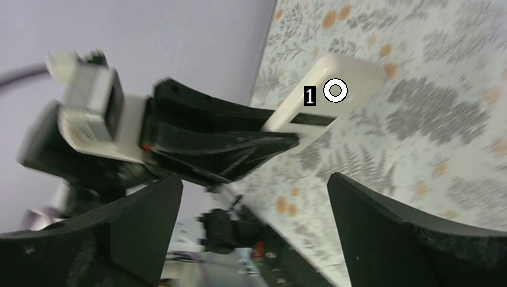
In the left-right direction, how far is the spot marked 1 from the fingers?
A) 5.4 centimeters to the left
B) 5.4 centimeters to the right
B
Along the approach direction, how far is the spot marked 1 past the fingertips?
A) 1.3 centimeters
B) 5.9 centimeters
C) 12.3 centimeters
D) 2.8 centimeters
B
